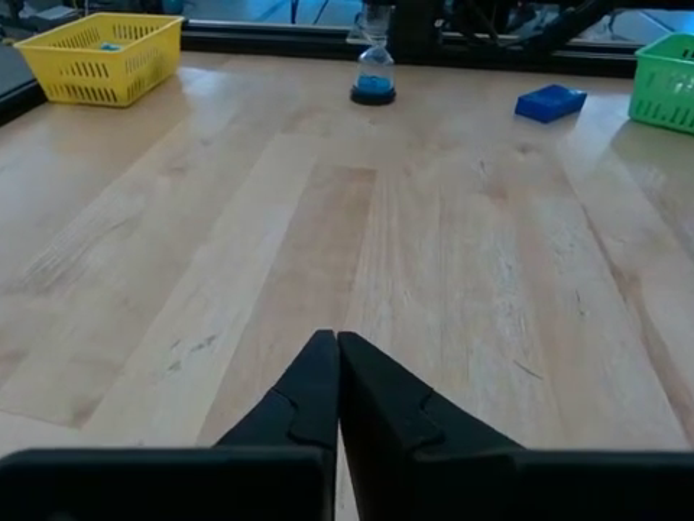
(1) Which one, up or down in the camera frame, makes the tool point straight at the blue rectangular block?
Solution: up
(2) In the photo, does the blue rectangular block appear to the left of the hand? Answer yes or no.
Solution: no
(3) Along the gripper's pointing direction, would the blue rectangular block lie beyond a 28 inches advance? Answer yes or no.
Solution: no
